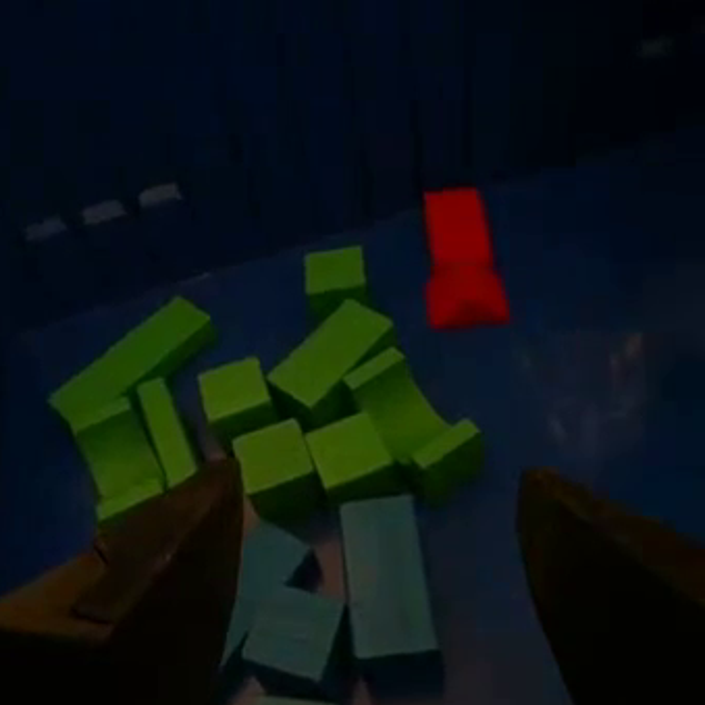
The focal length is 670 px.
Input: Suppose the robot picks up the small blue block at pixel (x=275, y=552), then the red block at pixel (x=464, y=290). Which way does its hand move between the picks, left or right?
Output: Right.
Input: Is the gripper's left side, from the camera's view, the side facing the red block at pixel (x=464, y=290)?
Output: No.
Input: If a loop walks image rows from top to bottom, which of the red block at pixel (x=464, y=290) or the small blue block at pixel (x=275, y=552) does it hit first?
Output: The red block.
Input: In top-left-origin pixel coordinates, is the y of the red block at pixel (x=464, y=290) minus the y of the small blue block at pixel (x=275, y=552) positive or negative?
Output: Negative.
